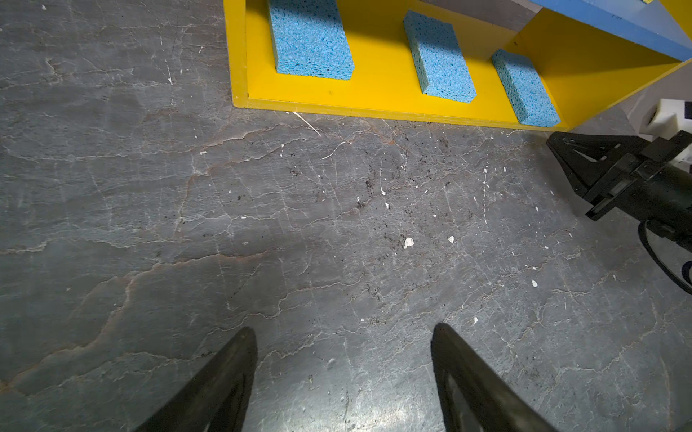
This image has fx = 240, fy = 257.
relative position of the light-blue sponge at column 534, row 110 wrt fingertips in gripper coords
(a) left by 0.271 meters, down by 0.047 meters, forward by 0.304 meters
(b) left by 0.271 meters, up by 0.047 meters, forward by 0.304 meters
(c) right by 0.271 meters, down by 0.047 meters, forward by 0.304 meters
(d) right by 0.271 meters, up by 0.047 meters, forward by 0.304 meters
d
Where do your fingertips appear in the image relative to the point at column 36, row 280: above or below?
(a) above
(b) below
b
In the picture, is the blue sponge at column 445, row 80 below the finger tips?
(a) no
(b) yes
a
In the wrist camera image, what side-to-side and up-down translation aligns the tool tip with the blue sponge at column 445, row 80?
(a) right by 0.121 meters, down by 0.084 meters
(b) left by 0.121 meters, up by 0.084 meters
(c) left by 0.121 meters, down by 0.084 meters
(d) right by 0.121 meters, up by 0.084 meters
d
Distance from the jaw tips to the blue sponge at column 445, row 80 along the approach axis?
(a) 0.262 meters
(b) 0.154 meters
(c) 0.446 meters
a
